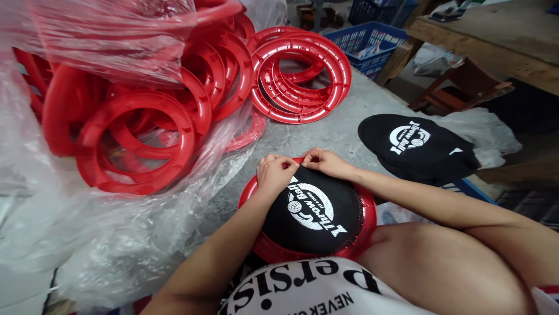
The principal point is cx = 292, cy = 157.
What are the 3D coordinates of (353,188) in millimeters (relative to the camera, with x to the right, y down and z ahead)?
(139, 95, 315)

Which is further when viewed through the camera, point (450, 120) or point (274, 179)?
point (450, 120)

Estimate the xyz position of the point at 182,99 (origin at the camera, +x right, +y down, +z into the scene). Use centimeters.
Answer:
(-31.9, -22.1, 40.0)

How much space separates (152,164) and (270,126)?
0.34 meters

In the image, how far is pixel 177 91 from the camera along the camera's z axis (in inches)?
15.95

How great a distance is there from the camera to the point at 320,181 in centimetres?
32.5

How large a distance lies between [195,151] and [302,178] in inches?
11.16

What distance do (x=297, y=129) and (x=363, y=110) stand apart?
0.820ft

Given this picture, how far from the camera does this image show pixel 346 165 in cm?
28.1

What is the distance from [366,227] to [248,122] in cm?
44.4

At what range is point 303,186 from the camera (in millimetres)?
320

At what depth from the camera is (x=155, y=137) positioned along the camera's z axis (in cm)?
38.4

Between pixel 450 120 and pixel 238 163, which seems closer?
pixel 238 163

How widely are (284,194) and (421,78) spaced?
2399 millimetres

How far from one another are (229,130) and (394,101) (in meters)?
0.57

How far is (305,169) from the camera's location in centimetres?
34.1

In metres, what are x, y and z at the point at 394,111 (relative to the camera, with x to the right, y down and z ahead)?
(0.348, -0.206, 0.469)

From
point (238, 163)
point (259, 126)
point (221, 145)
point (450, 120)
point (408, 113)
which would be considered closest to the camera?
point (221, 145)

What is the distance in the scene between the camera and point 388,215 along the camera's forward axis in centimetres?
91.0

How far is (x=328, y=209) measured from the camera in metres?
0.29

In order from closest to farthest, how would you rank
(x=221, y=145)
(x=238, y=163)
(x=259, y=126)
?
(x=221, y=145) < (x=238, y=163) < (x=259, y=126)

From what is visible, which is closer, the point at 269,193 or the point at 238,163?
the point at 269,193

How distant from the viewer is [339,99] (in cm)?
44.6
